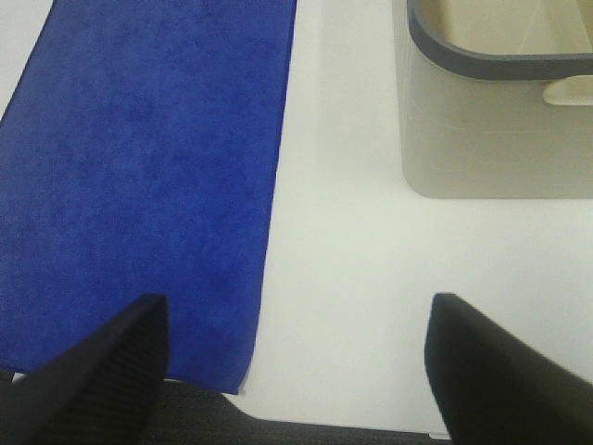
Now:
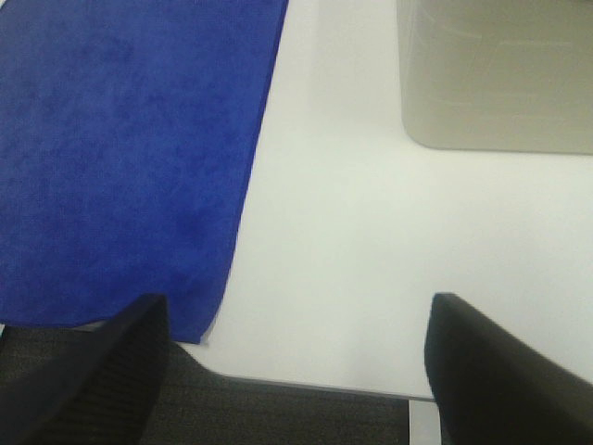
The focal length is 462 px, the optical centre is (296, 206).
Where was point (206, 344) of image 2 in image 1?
[243, 392]
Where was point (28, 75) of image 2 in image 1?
[61, 139]
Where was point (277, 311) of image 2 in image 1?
[301, 361]
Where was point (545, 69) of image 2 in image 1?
[528, 149]
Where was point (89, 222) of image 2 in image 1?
[134, 283]
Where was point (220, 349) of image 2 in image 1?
[256, 396]
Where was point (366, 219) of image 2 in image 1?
[374, 270]
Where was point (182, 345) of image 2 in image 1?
[224, 393]
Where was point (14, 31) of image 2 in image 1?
[41, 91]
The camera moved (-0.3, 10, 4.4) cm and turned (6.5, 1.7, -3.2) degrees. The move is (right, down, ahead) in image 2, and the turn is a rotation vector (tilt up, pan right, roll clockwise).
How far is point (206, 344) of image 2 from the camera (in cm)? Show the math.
Same point in image 1: (243, 392)
Lens distortion: small
Without the rotation = (243, 392) rotated by (-6.5, -1.7, 3.2) degrees = (213, 453)
Parallax in y = 453 - 344 = 109 px
Pixels from centre = 453 - 206 = 247 px
Depth = (focal length * move down - pixels from centre * move ahead) / parallax = (462 * 10 - 247 * 4.4) / 109 = (4620 - 1086.8) / 109 = 3533.2 / 109 = 32.4 cm
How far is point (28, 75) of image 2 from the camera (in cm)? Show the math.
Same point in image 1: (61, 139)
Lens distortion: small
Without the rotation = (61, 139) rotated by (-6.5, -1.7, 3.2) degrees = (49, 178)
Parallax in y = 178 - 75 = 103 px
Pixels from centre = 178 - 206 = -28 px
Depth = (focal length * move down - pixels from centre * move ahead) / parallax = (462 * 10 - (-28) * 4.4) / 103 = (4620 - (-123.2)) / 103 = 4743.2 / 103 = 46.1 cm
